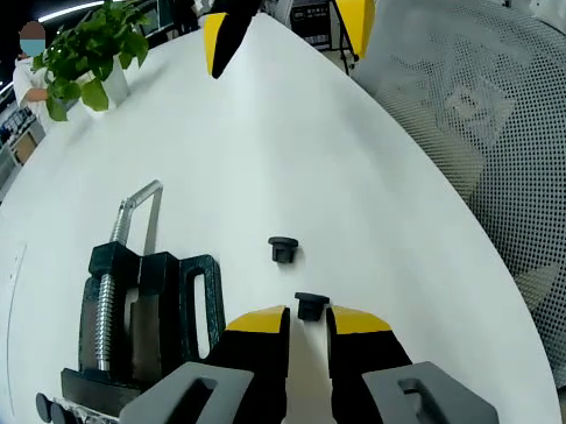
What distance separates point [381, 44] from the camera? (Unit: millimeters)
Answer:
about 242 millimeters
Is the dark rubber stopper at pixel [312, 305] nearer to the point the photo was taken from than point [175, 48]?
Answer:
yes
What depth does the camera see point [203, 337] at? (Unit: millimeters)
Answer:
about 129 millimeters
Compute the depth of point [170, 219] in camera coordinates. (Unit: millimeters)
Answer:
about 197 millimeters
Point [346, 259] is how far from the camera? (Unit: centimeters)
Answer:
about 14.6 centimeters
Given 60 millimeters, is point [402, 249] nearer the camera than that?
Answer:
no
